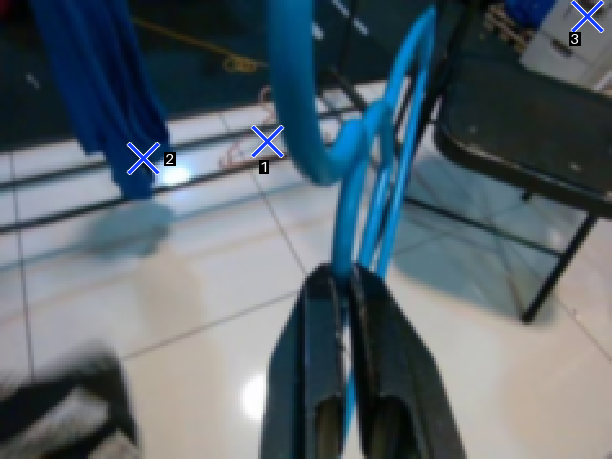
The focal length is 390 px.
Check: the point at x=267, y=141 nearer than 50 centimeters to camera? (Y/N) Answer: N
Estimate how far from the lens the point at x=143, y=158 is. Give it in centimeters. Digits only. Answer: 73.4
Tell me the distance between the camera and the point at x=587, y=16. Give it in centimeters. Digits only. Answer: 139.5
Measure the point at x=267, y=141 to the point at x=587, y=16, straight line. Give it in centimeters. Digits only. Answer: 126.1
